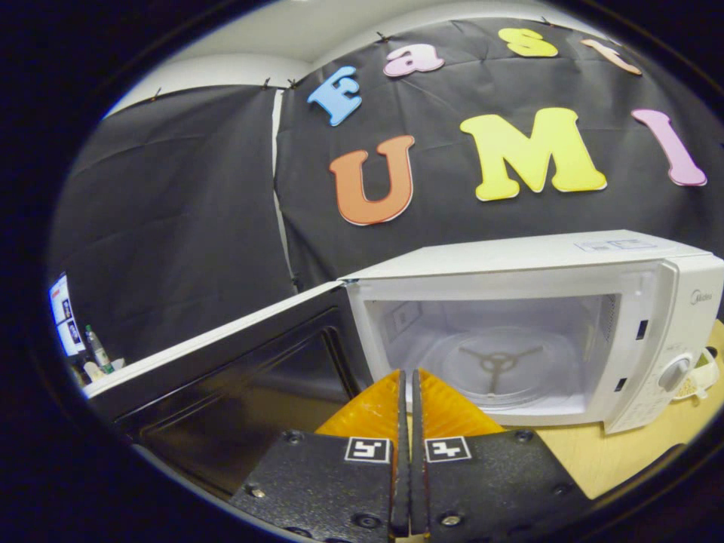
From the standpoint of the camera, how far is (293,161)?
2.550 feet

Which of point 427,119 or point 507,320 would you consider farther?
point 427,119

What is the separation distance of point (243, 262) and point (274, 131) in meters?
0.649

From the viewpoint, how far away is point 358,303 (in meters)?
0.286

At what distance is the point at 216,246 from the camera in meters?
0.863

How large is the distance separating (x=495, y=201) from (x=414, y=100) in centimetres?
42.1

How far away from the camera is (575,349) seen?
252 mm

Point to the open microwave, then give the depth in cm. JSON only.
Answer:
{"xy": [541, 331], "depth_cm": 34.2}

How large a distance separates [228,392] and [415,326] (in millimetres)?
358

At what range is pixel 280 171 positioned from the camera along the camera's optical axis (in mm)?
821

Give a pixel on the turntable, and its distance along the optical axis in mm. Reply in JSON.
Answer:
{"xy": [496, 362], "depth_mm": 312}

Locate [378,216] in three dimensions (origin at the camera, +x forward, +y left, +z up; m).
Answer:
(0.657, -0.044, 0.175)

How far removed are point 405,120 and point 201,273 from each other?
0.933 meters

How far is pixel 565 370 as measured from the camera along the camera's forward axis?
0.730ft

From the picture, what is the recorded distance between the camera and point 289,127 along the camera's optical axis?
0.761m

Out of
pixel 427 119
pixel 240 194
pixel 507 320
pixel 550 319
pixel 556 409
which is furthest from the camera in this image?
pixel 240 194

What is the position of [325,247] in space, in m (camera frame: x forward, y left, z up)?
(0.780, 0.121, 0.087)

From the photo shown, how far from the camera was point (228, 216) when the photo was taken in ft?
2.751

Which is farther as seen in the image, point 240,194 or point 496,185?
point 240,194
